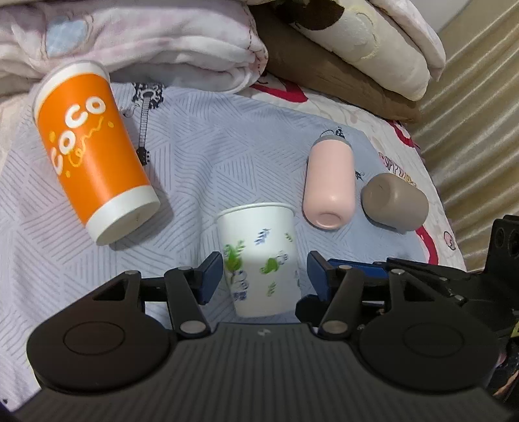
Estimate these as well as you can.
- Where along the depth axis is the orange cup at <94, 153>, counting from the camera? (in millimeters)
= 128
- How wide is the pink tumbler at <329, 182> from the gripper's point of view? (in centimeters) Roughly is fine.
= 6
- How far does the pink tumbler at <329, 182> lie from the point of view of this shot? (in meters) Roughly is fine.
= 0.26
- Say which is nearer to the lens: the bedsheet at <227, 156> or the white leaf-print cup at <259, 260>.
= white leaf-print cup
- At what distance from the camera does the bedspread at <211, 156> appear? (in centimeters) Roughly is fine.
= 26
